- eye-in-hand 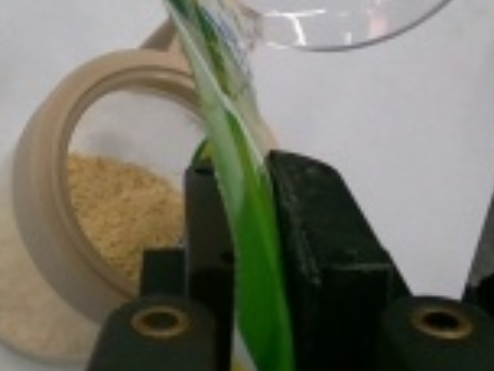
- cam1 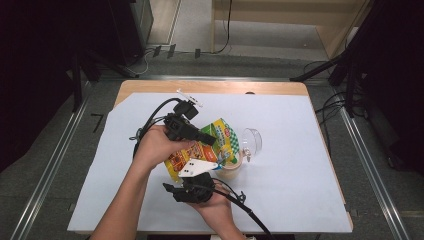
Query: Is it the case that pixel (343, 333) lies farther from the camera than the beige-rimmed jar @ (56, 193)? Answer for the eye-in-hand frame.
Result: no
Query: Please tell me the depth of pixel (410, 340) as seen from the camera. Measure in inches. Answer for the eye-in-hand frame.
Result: 2.8 inches
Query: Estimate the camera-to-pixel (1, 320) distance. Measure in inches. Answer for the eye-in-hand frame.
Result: 9.5 inches
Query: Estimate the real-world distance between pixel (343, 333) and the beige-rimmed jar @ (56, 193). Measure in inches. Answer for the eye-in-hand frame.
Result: 4.3 inches
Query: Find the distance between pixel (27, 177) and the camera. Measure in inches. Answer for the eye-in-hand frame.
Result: 6.8 inches
